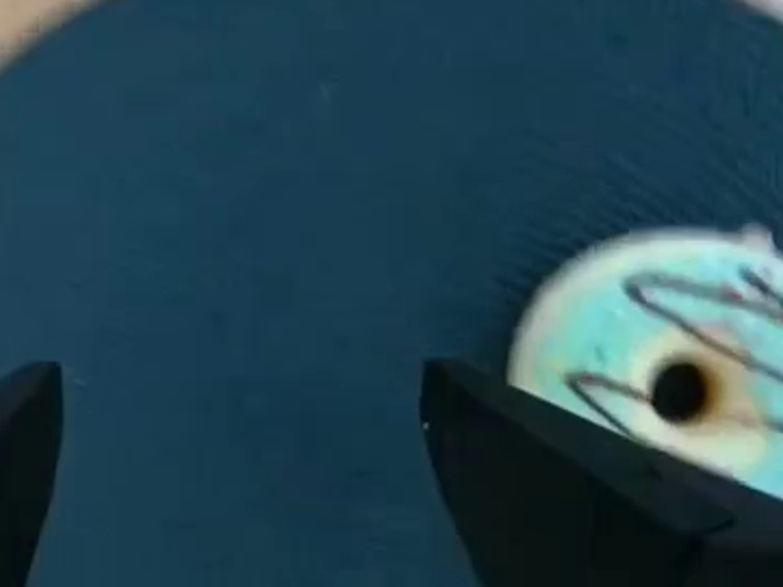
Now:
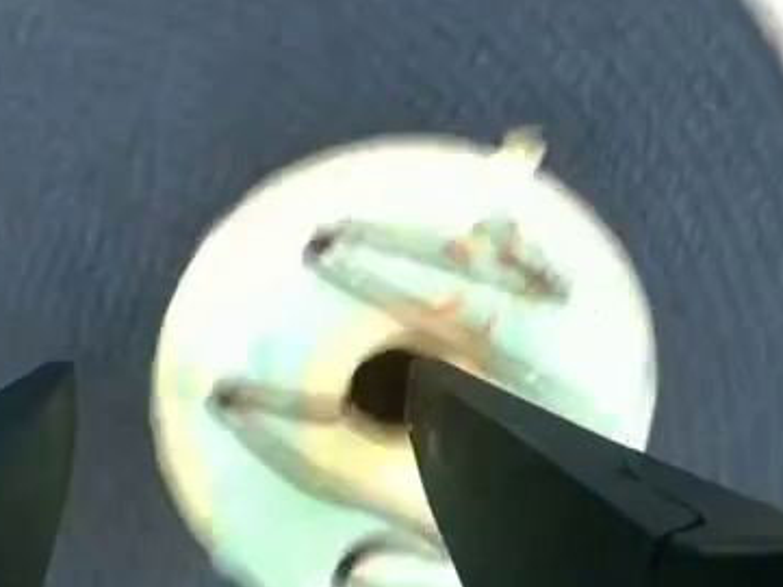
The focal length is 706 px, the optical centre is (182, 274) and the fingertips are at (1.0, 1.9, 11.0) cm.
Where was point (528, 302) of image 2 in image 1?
[781, 325]
